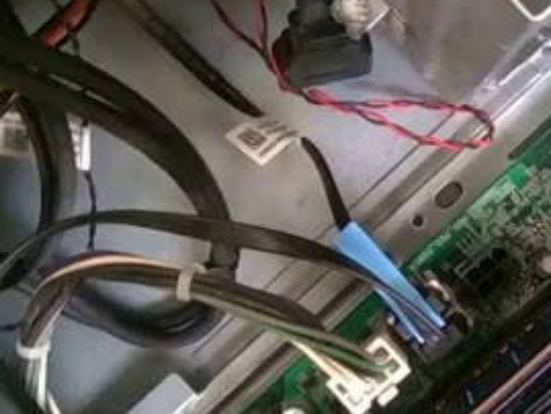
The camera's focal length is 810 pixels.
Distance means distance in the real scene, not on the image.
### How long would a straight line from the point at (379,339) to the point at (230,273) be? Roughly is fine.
0.04 m

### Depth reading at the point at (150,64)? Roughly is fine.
0.24 m

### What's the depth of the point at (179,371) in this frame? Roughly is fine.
0.24 m

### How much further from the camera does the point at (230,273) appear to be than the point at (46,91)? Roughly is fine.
0.04 m

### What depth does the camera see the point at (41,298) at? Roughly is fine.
0.19 m

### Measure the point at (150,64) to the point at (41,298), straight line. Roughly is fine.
0.08 m

